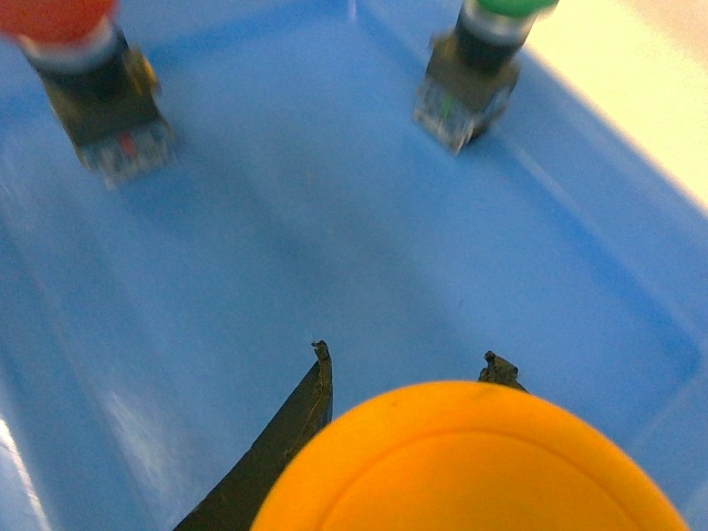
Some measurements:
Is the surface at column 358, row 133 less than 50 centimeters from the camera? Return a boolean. true
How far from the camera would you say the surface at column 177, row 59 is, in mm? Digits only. 220
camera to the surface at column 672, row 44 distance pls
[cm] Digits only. 28.7
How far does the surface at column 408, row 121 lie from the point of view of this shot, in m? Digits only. 0.223
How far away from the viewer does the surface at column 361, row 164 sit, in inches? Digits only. 8.2
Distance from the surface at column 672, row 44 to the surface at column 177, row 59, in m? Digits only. 0.304
